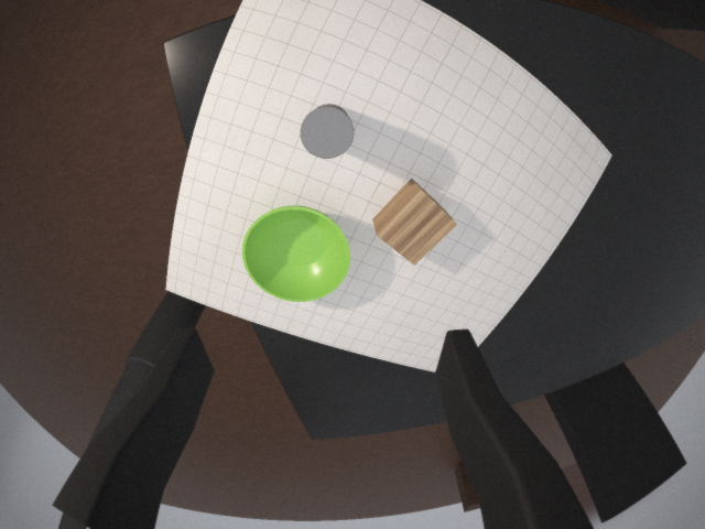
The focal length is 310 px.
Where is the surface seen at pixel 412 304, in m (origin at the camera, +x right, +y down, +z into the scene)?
(0.076, 0.051, 0.386)

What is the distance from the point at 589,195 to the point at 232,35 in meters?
0.45

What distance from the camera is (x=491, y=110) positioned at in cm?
26.4

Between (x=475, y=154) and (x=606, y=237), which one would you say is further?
(x=606, y=237)

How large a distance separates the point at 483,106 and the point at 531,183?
0.355 ft

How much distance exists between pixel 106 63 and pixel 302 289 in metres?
1.08

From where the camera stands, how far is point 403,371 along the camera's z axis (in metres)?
0.46

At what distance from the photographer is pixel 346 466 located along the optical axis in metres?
2.07

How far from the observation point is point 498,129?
0.899 feet

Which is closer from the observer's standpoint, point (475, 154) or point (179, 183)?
point (475, 154)

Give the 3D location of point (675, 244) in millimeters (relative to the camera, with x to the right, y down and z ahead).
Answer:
(626, -39, 363)

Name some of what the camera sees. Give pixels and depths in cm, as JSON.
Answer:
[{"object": "bowl", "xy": [296, 254], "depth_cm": 33.5}, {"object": "cylinder", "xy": [327, 131], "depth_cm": 21.0}, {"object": "block", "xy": [412, 223], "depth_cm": 28.4}]

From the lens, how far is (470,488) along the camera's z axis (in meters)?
1.96

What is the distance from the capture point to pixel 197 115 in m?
0.25

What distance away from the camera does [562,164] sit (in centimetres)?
29.3

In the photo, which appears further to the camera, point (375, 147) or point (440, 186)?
point (440, 186)

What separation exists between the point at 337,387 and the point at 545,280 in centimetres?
35.7

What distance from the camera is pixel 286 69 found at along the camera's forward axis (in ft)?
0.78
